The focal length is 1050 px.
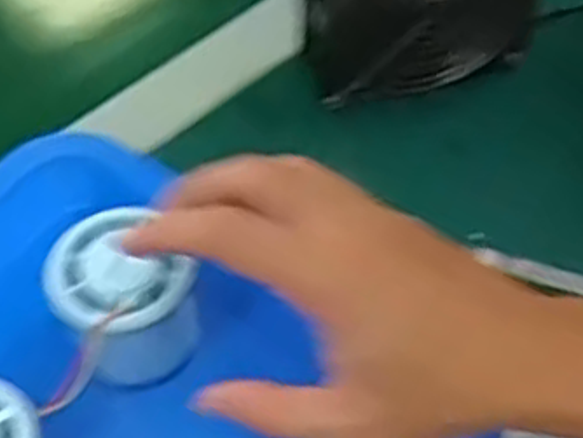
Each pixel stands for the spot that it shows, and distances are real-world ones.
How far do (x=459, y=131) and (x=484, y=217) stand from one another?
48mm

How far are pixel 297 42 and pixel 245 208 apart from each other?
0.222m

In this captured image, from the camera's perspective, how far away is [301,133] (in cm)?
54.1

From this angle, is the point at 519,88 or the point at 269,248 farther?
the point at 519,88

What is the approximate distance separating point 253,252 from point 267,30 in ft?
0.781

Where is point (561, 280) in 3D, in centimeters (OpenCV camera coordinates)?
(12.5, 2.8, 48.5)

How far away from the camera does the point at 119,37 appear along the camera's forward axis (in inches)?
49.47

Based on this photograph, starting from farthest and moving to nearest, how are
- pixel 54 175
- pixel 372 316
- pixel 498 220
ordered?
pixel 498 220 → pixel 54 175 → pixel 372 316

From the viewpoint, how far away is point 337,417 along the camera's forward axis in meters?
0.359

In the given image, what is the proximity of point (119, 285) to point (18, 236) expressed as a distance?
0.307 feet

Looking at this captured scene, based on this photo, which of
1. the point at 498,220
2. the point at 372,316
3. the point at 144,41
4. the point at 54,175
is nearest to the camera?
the point at 372,316

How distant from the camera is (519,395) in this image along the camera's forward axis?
35.0cm

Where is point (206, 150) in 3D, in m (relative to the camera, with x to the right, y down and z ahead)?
(-0.043, -0.035, 0.540)

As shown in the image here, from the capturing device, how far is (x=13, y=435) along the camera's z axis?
39.4cm

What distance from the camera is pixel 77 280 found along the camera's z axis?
431 mm

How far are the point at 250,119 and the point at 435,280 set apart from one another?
210mm

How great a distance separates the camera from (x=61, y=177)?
1.631ft

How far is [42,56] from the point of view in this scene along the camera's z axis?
4.287 feet

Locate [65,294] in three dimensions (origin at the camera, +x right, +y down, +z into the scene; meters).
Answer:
(-0.090, 0.030, 0.427)

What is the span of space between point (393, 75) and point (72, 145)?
17.3cm

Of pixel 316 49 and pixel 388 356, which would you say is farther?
pixel 316 49

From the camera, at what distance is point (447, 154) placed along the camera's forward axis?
1.824ft

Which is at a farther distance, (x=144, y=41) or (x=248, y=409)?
(x=144, y=41)
